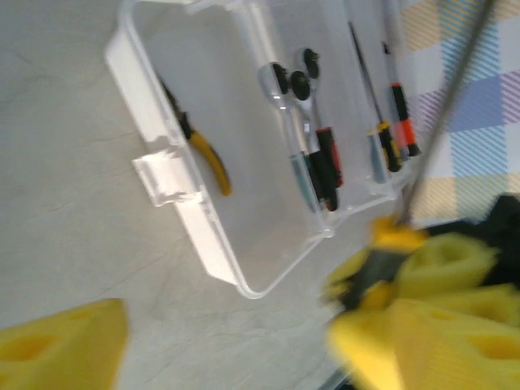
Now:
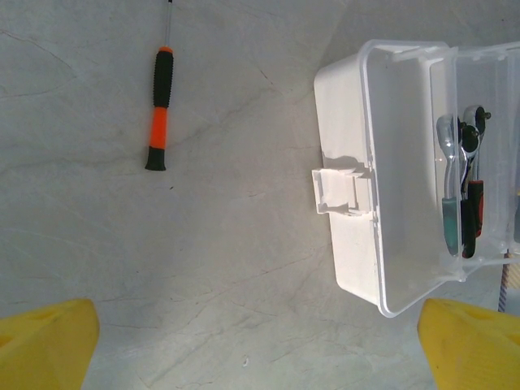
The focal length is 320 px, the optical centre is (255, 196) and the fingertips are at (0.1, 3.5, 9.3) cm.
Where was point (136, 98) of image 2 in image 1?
out of view
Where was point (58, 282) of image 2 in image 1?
out of view
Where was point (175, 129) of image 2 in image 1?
out of view
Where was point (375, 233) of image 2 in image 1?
[209, 215]
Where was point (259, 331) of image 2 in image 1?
[119, 356]
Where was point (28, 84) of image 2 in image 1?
out of view
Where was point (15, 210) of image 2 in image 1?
out of view
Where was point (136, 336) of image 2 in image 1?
out of view
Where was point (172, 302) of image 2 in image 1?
out of view
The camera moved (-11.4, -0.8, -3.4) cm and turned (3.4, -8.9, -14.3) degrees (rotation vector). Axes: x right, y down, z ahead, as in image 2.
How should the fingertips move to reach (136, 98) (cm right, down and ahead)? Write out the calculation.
In image 1: out of view, so can't triangulate
Depth ≈ 24.3 cm
Right of the camera = (x − centre x) × depth / focal length = (136 − 255) × 24.3 / 320 = -9.0 cm
Down from the camera = (y − centre y) × depth / focal length = (98 − 196) × 24.3 / 320 = -7.4 cm
From the fingertips = (right, down, depth) − fingertips = (-9.0, -7.4, 24.3) − (0.1, 3.5, 9.3) = (-9.1, -10.9, 15.0) cm
If I closed now, would that point be between the fingertips? no
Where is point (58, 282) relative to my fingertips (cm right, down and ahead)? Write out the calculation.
In image 1: out of view, so can't triangulate
Depth ≈ 22.6 cm
Right of the camera ≈ -14.1 cm
Down from the camera ≈ 6.2 cm
From the fingertips = (right, down, depth) − fingertips = (-14.1, 6.2, 22.6) − (0.1, 3.5, 9.3) = (-14.2, 2.7, 13.3) cm
If I closed now, would that point be between the fingertips? no
